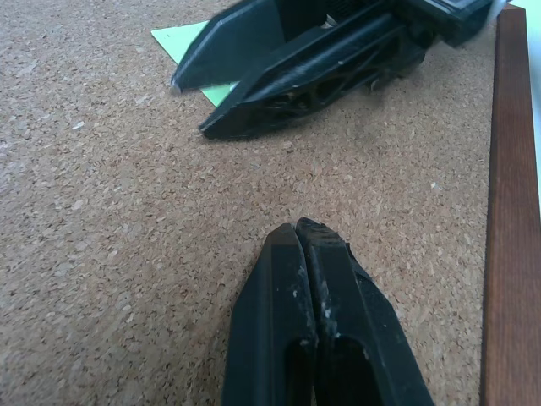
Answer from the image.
How far from the camera would you say the spot at pixel (237, 132) is? roughly 0.123 meters
Range to the spot at pixel (87, 125)? roughly 0.121 meters
Along the viewing direction, how far away is the spot at pixel (472, 54)? roughly 0.191 meters
What depth would a depth sensor at the camera report for the spot at pixel (121, 378)? roughly 0.078 meters
